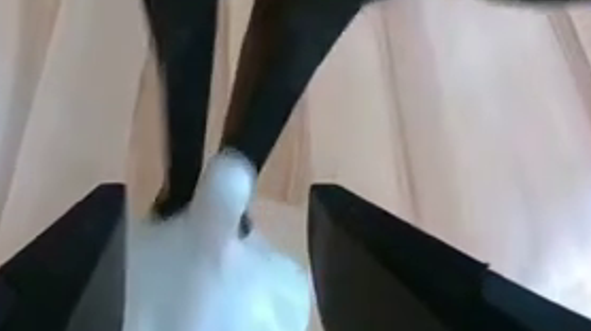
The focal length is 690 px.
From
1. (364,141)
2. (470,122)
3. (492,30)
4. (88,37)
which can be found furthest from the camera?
(492,30)

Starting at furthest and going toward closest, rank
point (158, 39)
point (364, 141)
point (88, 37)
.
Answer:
point (364, 141) > point (88, 37) > point (158, 39)

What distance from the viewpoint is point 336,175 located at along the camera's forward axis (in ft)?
1.102

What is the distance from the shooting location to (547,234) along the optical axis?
0.385 m

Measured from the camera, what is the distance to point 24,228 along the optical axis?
24.3 centimetres

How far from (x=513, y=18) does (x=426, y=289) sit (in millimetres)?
453

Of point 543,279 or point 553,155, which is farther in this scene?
point 553,155

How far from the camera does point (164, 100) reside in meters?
0.158

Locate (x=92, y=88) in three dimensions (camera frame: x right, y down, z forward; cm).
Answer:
(-8.9, -3.4, 29.3)

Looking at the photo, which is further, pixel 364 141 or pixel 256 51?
pixel 364 141

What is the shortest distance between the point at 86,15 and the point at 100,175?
0.289ft

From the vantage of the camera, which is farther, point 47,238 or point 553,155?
point 553,155

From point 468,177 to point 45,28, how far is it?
22.7 centimetres

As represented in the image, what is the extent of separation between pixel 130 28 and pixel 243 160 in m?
0.187

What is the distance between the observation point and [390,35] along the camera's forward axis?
16.52 inches

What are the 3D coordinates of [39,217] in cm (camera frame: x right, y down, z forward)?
(-9.6, 2.0, 24.9)

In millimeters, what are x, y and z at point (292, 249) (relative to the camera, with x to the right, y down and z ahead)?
(-3, 35, 300)

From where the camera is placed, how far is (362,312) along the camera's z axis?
0.310 ft

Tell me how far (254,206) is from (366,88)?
11.5 cm

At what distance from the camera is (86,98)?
11.34 inches

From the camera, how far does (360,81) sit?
383 mm

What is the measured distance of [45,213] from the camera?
251 mm

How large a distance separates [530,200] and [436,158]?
0.057 m
